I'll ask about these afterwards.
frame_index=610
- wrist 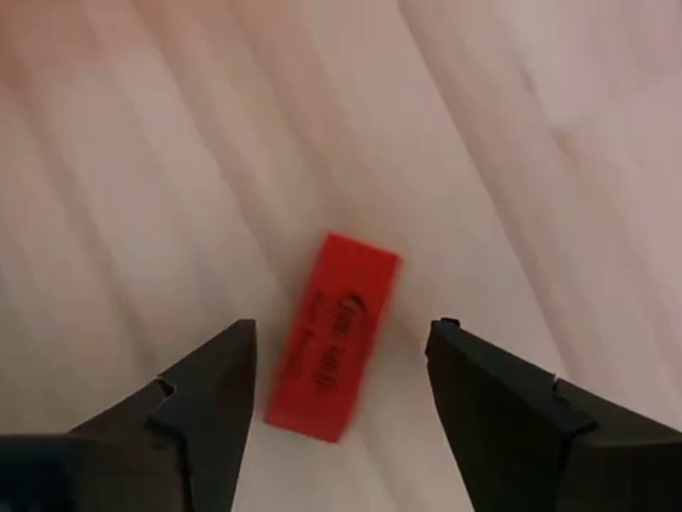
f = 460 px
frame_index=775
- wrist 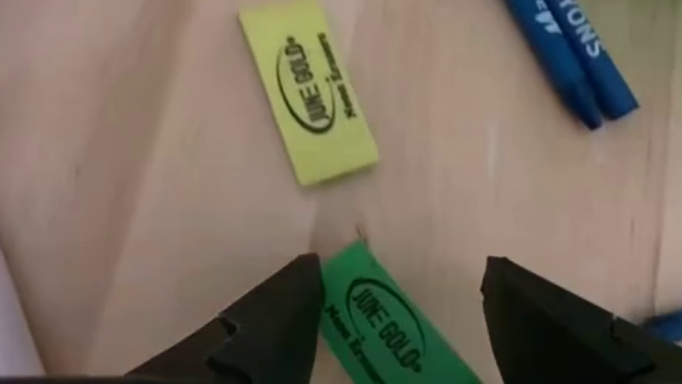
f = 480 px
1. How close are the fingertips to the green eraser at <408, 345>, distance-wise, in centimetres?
~1.7 centimeters.
